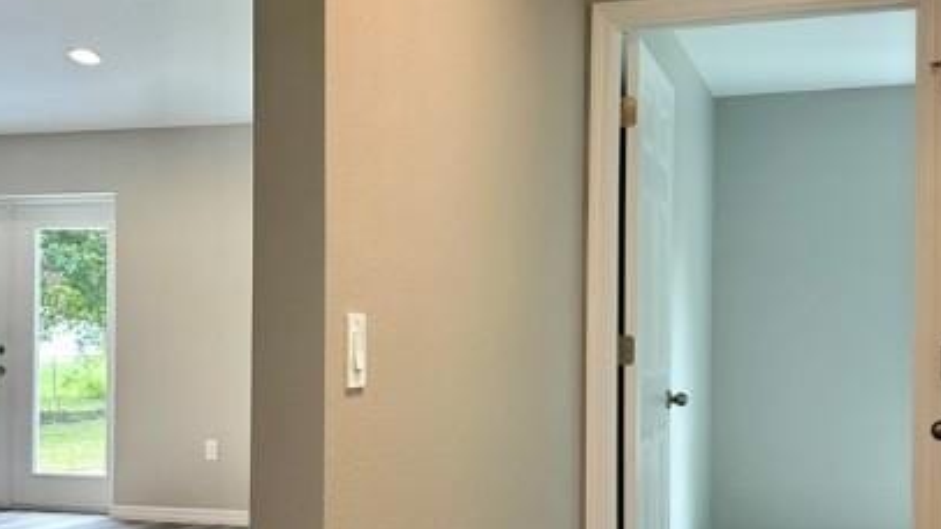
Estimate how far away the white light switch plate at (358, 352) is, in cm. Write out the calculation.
Endpoints: (357, 312), (356, 394)
Actual span ≈ 13.1 cm
Apparent span = √((357 − 356)² + (394 − 312)²) = 82 px
Focal length ≈ 1160 px
Depth = focal length × actual span / apparent span = 1160 × 13.1 / 82 = 185.3 cm
